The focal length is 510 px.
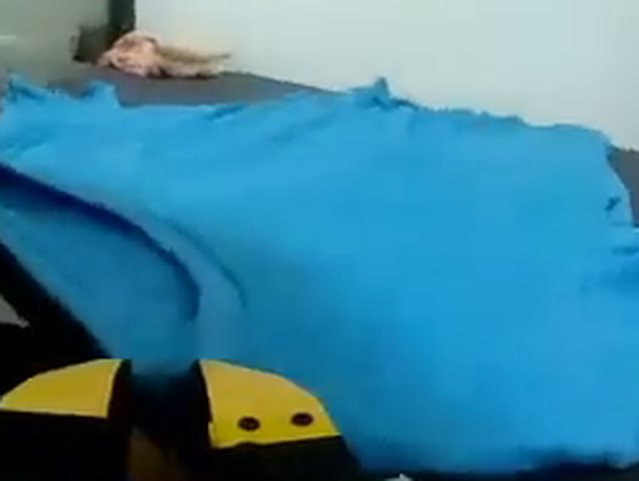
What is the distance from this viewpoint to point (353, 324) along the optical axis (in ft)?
0.60

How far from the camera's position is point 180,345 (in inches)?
6.10

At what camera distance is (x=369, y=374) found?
15.9cm

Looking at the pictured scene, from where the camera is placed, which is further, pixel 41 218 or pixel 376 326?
pixel 41 218

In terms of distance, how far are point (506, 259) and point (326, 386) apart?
144 mm

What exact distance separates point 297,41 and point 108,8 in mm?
530

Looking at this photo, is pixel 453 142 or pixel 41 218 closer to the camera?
pixel 41 218

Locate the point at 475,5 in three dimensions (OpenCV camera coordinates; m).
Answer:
(0.258, -0.333, 0.693)

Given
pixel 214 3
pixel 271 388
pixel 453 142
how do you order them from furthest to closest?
pixel 214 3, pixel 453 142, pixel 271 388

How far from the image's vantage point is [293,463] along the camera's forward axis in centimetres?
7.8

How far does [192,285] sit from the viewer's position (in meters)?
0.19

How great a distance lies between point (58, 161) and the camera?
30.1 cm

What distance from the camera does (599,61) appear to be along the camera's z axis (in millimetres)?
625

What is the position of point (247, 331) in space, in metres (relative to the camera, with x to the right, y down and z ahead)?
(-0.023, 0.031, 0.171)

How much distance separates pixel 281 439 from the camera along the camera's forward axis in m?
0.09

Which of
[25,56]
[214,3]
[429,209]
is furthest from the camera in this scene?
[214,3]

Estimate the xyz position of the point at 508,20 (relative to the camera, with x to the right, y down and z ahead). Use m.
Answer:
(0.304, -0.302, 0.677)

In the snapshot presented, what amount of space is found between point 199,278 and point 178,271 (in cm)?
1.5

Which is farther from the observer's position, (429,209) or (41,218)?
(429,209)

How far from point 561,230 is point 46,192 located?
302 millimetres

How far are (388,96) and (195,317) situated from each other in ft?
1.87

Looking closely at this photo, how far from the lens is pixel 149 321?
167 mm

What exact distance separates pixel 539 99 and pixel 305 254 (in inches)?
23.97
